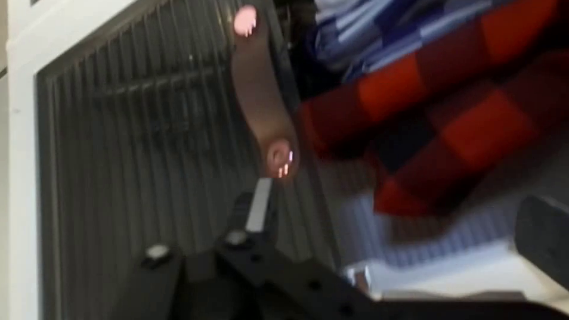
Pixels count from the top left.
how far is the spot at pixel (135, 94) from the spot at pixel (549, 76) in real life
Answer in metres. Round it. 0.25
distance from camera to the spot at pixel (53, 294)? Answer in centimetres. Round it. 28
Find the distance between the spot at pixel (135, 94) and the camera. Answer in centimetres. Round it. 28
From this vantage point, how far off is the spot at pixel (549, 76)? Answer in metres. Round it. 0.24
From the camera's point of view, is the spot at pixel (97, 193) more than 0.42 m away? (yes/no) No
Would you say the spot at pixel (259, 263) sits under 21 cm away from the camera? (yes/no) Yes
